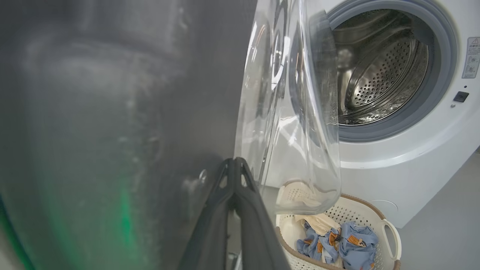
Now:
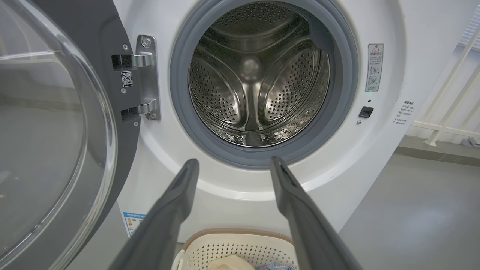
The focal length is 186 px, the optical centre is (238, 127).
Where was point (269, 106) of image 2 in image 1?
[357, 93]
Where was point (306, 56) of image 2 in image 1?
[402, 44]
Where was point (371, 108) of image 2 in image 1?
[466, 93]
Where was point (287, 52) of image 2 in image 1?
[383, 42]
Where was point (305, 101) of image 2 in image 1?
[397, 88]
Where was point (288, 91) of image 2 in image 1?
[379, 79]
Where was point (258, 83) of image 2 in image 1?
[349, 71]
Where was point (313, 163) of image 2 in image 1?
[403, 140]
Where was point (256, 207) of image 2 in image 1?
[343, 173]
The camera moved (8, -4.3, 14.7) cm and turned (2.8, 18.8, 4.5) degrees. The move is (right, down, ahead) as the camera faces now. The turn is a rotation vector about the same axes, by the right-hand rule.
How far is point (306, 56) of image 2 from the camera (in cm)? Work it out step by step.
In image 1: (402, 44)
Lens distortion: too large to triangulate
Estimated depth ≈ 54.3 cm
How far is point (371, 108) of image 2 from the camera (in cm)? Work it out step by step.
In image 1: (466, 93)
Lens distortion: too large to triangulate
Estimated depth ≈ 32.2 cm
